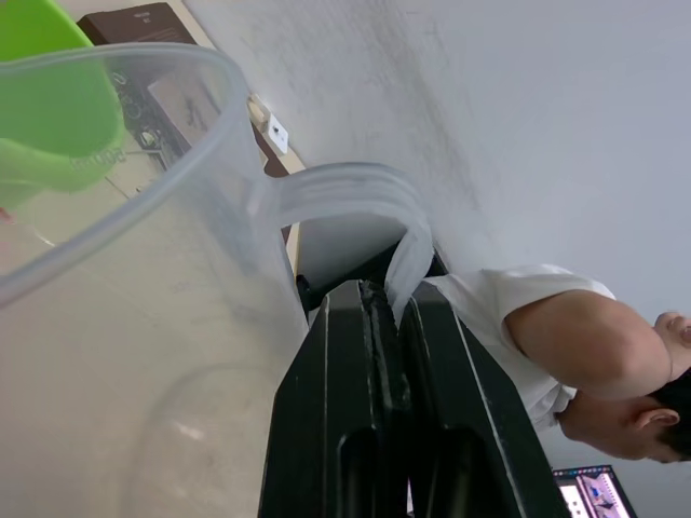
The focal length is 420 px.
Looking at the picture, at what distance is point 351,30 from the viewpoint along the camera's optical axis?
1.986 ft

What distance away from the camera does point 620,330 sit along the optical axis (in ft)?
1.95

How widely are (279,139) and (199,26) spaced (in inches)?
7.40

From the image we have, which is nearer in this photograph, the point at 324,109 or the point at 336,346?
the point at 336,346

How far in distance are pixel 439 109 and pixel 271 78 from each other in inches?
10.89

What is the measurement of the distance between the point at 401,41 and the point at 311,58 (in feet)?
0.44

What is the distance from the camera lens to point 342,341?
0.07 m

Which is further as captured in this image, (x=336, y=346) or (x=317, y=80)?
(x=317, y=80)

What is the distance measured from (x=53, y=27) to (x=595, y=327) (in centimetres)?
68.0

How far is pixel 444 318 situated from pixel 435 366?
0.035 ft

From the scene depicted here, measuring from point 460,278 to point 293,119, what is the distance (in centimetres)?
39.7

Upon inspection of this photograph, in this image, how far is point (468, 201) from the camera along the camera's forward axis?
0.82m

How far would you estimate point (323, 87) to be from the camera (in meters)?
0.67

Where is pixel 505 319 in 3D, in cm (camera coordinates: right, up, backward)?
(28.3, -11.4, -74.4)

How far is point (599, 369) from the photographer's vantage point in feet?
2.00

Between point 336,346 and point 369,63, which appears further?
point 369,63

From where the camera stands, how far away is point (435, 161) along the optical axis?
0.77 metres

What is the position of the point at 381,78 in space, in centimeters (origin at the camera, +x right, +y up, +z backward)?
(5.6, 27.8, -66.0)

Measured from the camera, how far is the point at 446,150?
751 mm

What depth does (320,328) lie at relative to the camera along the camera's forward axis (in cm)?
7.0

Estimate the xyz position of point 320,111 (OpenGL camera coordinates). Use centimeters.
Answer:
(-4.2, 23.6, -69.1)
